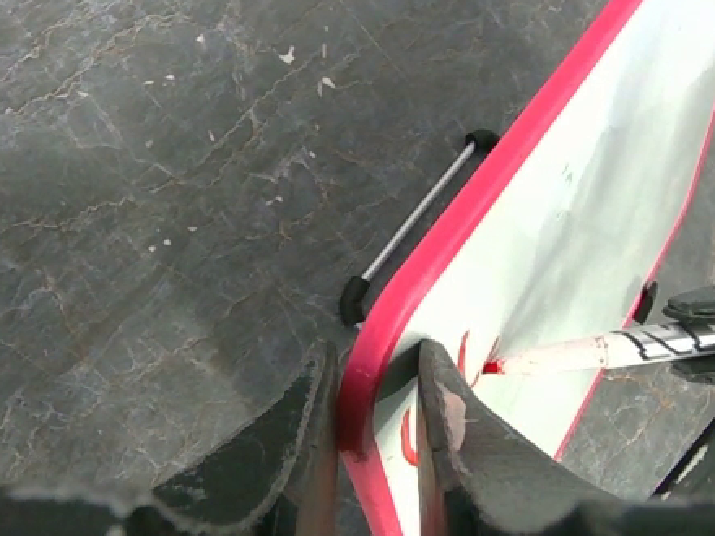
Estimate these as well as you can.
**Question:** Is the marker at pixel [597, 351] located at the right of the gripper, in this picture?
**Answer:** Yes

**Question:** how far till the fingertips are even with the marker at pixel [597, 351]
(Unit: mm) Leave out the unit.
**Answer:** 25

